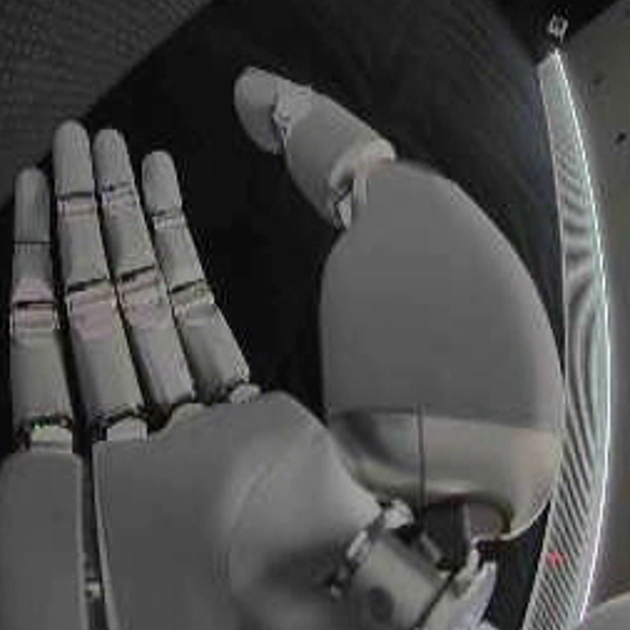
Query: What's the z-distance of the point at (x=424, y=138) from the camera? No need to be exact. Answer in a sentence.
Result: It's about 1.22 m away.
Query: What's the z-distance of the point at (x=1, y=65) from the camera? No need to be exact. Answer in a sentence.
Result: It's about 0.09 m away.
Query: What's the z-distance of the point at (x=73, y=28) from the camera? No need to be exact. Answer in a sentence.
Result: It's about 0.13 m away.
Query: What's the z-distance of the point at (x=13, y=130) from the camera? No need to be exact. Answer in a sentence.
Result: It's about 0.13 m away.
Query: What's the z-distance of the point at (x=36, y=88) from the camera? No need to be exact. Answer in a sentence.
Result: It's about 0.13 m away.
